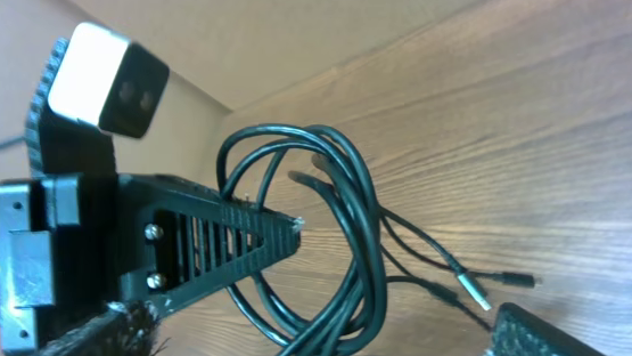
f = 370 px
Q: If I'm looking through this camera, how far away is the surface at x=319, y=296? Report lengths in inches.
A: Roughly 21.6 inches.
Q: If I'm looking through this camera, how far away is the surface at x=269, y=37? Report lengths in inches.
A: Roughly 31.0 inches.
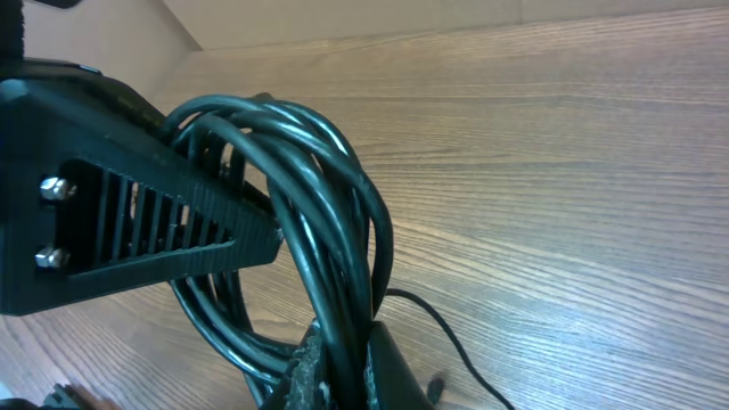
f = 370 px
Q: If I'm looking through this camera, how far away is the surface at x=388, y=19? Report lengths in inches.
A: Roughly 26.5 inches.
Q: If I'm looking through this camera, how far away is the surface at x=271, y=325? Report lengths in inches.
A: Roughly 18.1 inches.
